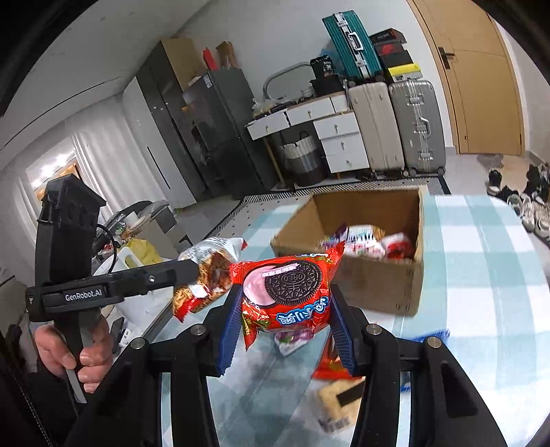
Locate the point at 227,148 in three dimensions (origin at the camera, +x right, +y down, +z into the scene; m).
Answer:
(-0.581, -0.910, 1.944)

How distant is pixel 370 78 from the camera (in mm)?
1101

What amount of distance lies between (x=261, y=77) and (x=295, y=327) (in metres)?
2.360

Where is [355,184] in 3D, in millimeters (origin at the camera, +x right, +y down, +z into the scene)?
(562, -432, 1568)

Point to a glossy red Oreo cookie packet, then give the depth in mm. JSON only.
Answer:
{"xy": [287, 292], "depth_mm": 106}

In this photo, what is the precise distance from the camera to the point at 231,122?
169.9cm

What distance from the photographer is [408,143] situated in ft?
4.033

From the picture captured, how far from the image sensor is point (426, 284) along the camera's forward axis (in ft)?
0.808

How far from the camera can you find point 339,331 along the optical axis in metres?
0.084

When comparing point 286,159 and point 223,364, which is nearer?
point 223,364

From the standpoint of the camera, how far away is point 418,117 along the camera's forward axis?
1052 millimetres

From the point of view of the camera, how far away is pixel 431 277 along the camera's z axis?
0.822ft

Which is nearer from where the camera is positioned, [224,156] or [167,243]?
[167,243]

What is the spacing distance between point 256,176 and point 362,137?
108.2cm

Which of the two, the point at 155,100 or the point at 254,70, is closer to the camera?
the point at 254,70

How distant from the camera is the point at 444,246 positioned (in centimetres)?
27.8

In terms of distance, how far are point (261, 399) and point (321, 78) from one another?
1.776m

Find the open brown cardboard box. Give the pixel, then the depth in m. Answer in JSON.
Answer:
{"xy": [378, 286], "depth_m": 0.214}

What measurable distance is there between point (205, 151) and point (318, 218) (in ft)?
7.247
